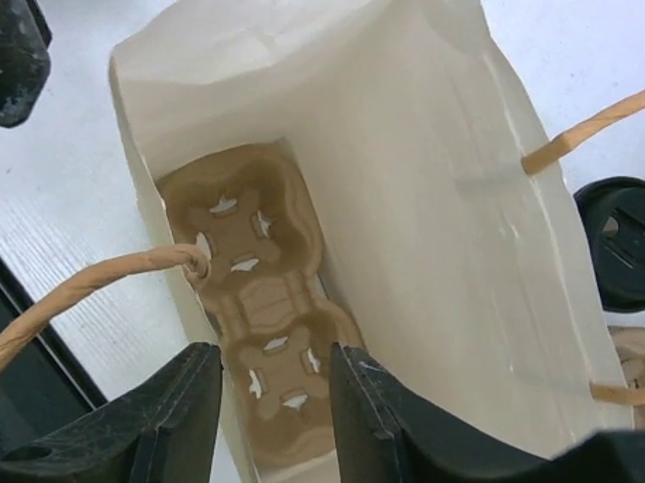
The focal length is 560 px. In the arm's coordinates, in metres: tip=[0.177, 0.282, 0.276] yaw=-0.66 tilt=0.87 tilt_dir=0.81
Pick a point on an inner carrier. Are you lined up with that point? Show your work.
Inner carrier: pixel (258, 297)
Spot straight below the gripper: (227, 277)
Error right in the picture ≈ 0.021 m
Error up in the picture ≈ -0.013 m
Picture right, in the arm's axes = (cos(yaw), sin(yaw)) = (cos(-0.66), sin(-0.66)) = (0.790, -0.613)
Picture up, in the arm's axes = (-sin(yaw), cos(yaw)) = (0.613, 0.790)
Move = error right × picture right + error up × picture up = 0.021 × (0.790, -0.613) + (-0.013) × (0.613, 0.790) = (0.009, -0.023) m
Goal = tip + move = (0.177, 0.282) + (0.009, -0.023) = (0.186, 0.259) m
Length of the move = √(0.009² + (-0.023)²) = 0.025 m
Lined up (within 0.02 m)? 0.025 ≥ 0.02, so no
